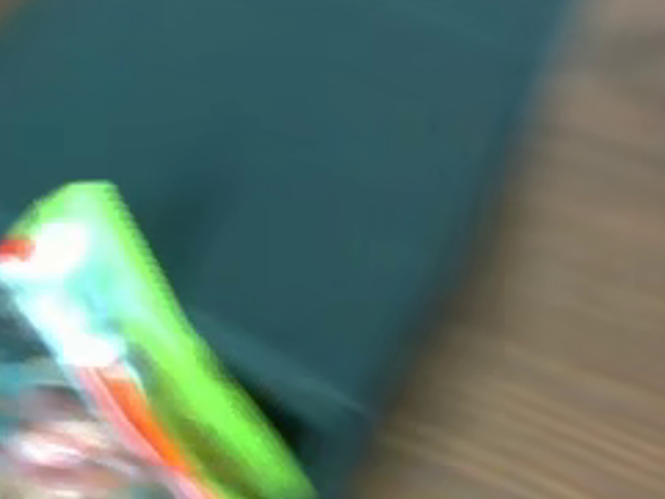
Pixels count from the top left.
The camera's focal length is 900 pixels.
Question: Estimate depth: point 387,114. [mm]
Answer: 333 millimeters

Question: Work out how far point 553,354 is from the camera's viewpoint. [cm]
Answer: 33.0 centimeters

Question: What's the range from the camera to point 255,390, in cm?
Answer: 27.3 centimeters

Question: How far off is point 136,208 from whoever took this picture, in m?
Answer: 0.285 meters

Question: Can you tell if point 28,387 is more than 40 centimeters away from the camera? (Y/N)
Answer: N

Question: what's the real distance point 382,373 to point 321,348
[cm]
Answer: 1.8 centimeters

